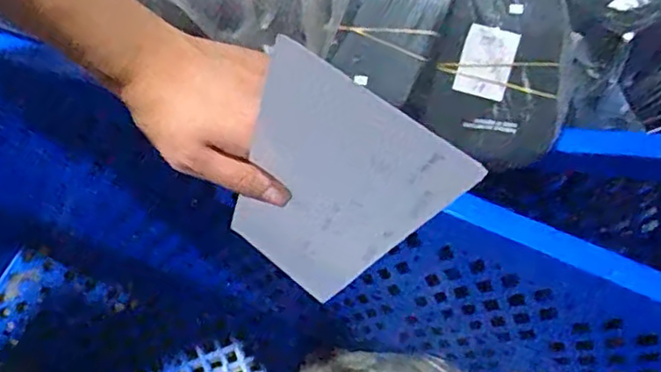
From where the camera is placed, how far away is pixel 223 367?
0.758 m

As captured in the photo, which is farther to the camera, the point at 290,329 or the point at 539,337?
the point at 290,329

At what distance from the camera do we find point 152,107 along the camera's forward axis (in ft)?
1.175

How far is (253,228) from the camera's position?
48.1cm

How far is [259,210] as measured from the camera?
44.1cm

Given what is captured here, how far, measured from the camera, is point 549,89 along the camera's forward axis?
351mm

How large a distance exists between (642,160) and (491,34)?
0.163 m

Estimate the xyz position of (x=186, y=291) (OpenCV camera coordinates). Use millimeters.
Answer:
(-178, 131, 785)

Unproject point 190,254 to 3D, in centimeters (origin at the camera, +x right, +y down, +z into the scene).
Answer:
(-13.7, 6.8, 62.1)

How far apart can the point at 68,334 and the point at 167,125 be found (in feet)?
1.731

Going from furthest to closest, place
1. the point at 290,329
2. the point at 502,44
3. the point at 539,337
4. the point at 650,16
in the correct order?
the point at 290,329 > the point at 539,337 > the point at 650,16 > the point at 502,44

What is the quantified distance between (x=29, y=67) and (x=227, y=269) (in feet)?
0.875

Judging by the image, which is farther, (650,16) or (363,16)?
(650,16)

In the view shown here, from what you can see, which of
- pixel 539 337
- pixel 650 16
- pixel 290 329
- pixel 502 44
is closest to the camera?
pixel 502 44

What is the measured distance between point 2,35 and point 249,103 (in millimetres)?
192

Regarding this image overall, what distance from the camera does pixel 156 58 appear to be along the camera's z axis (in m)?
0.360

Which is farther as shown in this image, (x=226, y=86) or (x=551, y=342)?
(x=551, y=342)

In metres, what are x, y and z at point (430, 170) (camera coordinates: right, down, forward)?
(0.041, -0.006, 0.260)

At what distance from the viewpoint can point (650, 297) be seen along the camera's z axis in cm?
36.5

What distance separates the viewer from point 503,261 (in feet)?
1.309

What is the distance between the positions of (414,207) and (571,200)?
27.1 centimetres

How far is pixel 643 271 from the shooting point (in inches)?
14.42

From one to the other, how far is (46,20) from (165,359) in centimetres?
53.3
